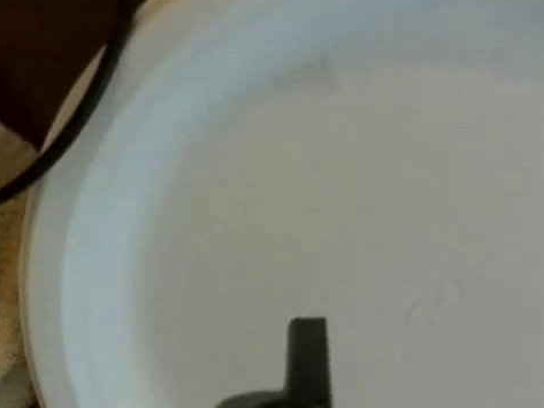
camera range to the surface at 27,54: 27.7 cm
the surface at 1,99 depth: 28.0 cm
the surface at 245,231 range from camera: 27.0 cm
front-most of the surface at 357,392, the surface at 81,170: the surface at 81,170
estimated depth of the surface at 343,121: 26.2 cm
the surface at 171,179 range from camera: 26.1 cm
